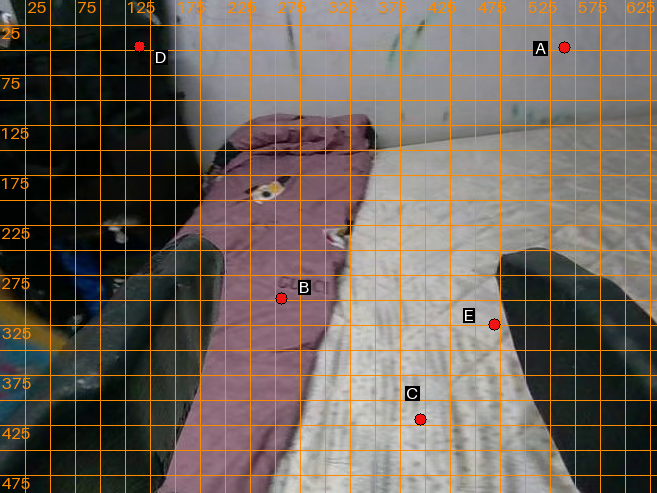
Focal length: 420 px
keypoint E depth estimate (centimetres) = 60.4
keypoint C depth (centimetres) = 50.5
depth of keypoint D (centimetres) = 99.5
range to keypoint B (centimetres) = 72.4
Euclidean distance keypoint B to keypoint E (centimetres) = 34.2
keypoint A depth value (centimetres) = 107.2
